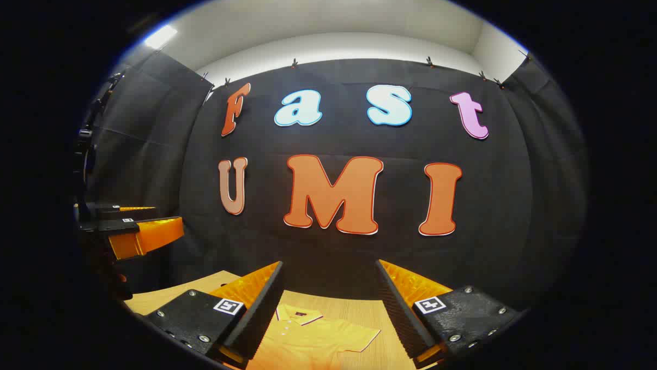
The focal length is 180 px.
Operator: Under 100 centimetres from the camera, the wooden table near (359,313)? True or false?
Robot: true
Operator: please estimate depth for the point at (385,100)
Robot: roughly 64.8 centimetres
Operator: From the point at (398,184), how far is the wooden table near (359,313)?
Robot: roughly 59.0 centimetres
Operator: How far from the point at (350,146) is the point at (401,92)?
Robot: roughly 40.7 centimetres
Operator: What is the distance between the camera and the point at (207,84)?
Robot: roughly 75.2 centimetres
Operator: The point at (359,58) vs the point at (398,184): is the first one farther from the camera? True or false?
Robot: true
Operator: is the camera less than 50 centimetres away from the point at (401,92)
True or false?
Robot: false
